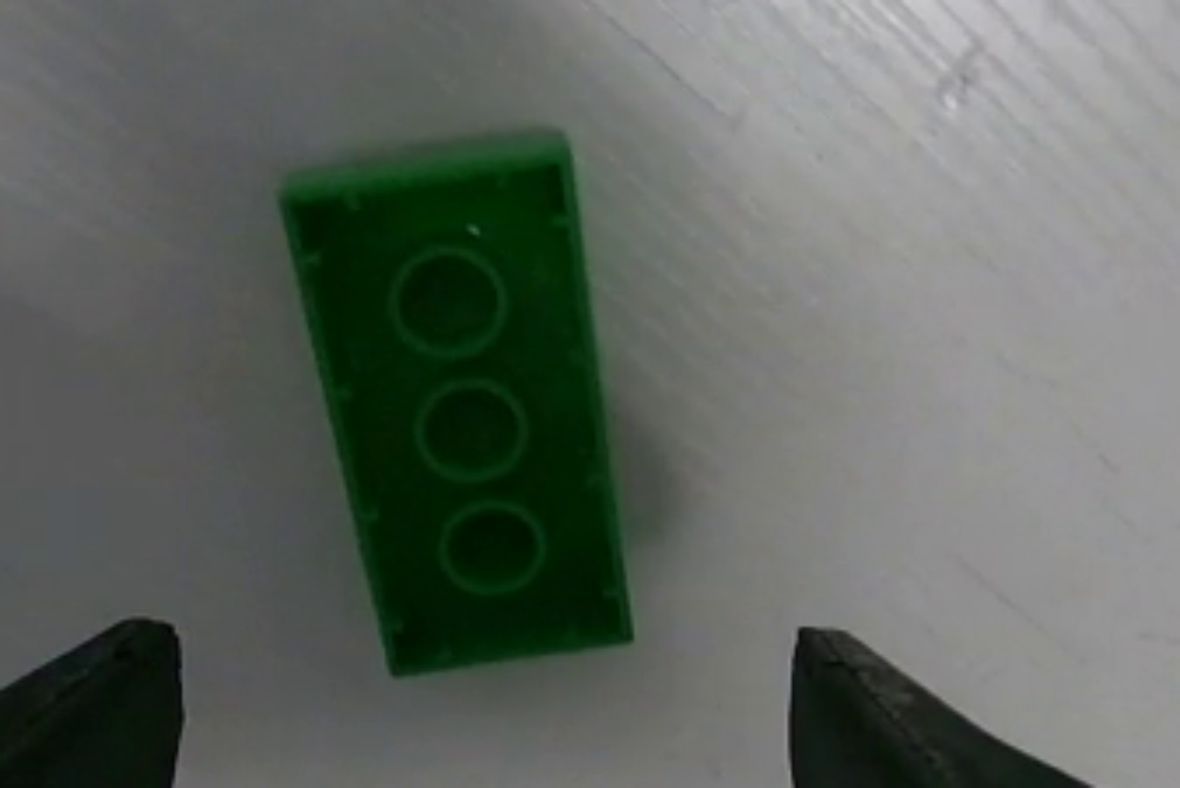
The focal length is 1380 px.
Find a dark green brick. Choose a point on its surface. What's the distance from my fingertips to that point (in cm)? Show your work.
Where the fingertips would meet: at (477, 655), depth ~ 14.9 cm
Dark green brick: at (456, 404), depth ~ 16.0 cm
Ahead = object depth - fingertip depth = 16.0 - 14.9 = 1.1 cm
Right of the fingertips ~ -0.3 cm
Down from the fingertips ~ -2.8 cm
Straight-line distance = sqrt(ahead**2 + right**2 + down**2) = sqrt(1.1**2 + (-0.3)**2 + (-2.8)**2) = 3.0 cm
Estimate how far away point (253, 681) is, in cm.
19.1
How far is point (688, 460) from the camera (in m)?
0.179
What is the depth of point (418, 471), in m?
0.164
